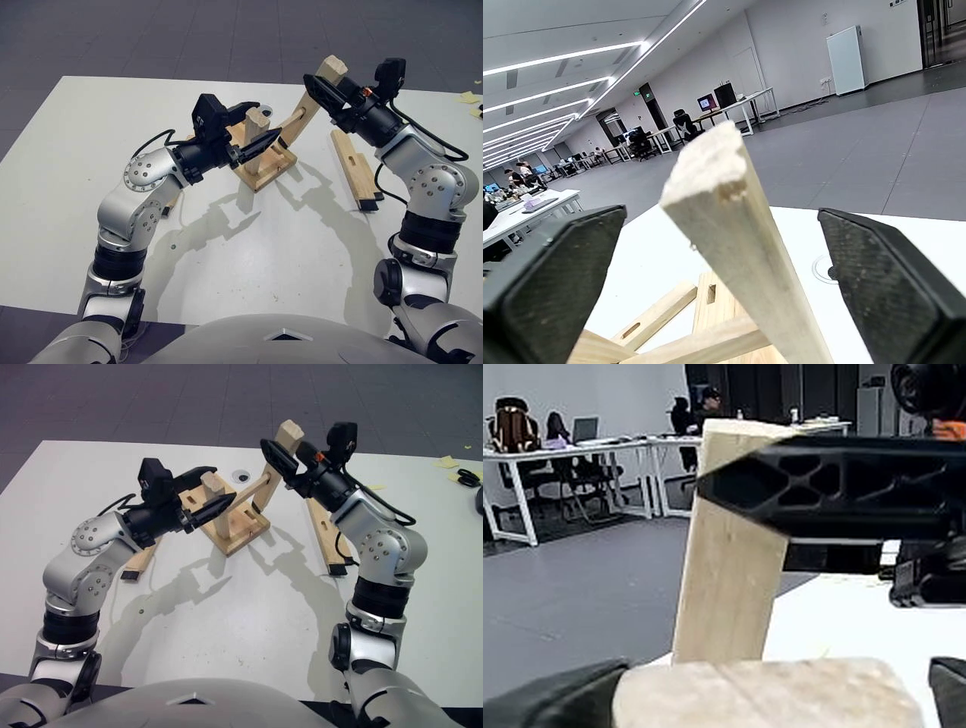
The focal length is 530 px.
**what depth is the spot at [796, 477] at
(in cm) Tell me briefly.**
Its depth is about 16.4 centimeters.

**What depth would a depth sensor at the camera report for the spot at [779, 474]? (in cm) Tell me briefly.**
I'd say 16.5 centimeters.

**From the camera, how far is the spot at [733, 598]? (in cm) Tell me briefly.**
It's roughly 19.4 centimeters from the lens.

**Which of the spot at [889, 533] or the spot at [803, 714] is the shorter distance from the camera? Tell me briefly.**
I'd say the spot at [803, 714].

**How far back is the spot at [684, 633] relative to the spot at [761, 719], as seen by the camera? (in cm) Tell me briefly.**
Just about 12.5 centimeters.

